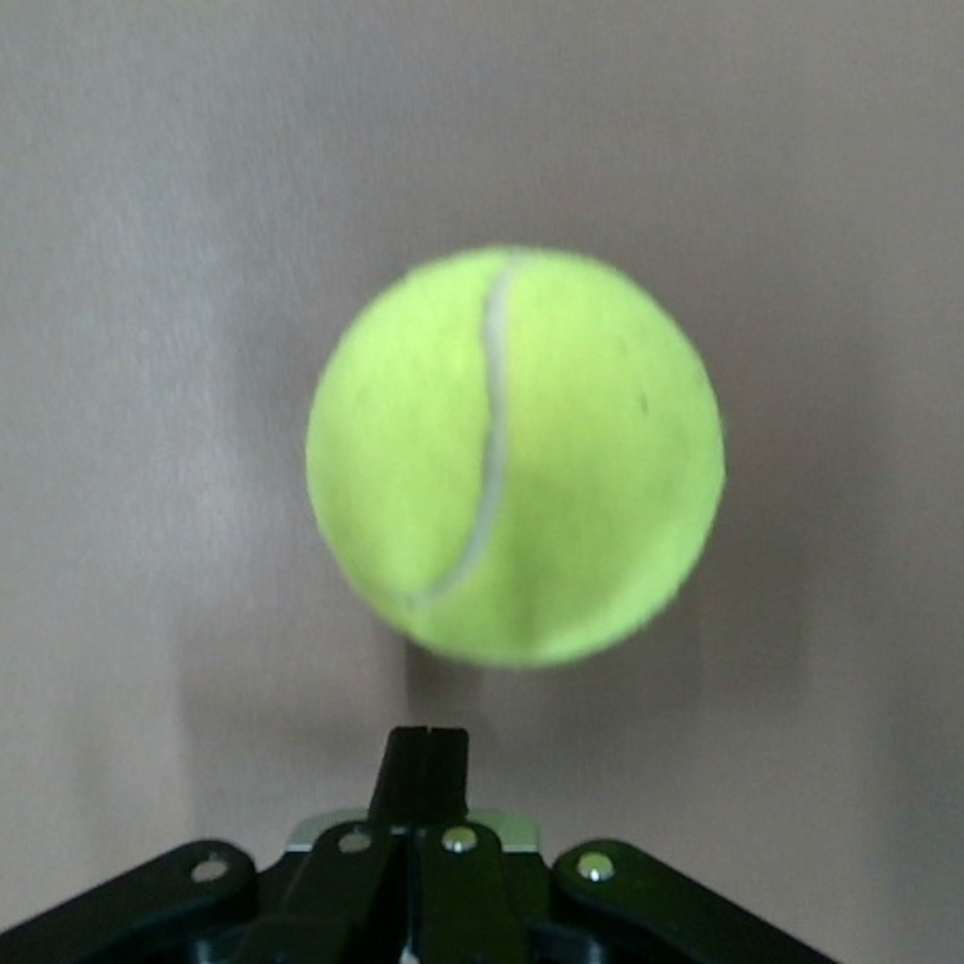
Would you mind estimating how wide the tennis ball is? [m] Digits only. -> 0.065
Estimate how far from the lens the tennis ball is. [m] Digits only. -> 0.121
